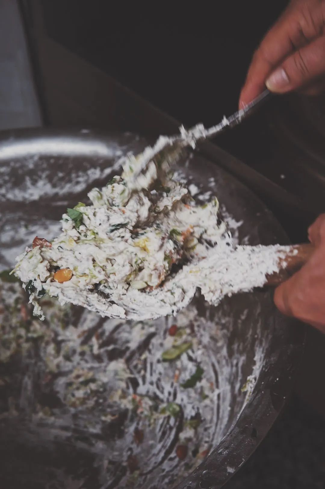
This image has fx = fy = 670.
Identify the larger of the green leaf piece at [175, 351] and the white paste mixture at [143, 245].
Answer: Looks like the white paste mixture.
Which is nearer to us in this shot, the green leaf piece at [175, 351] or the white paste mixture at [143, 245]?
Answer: The closer one is the white paste mixture.
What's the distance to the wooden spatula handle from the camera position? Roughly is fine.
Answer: About 398mm.
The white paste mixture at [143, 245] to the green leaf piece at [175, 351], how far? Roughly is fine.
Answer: About 158mm.
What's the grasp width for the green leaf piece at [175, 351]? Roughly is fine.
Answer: roughly 10mm
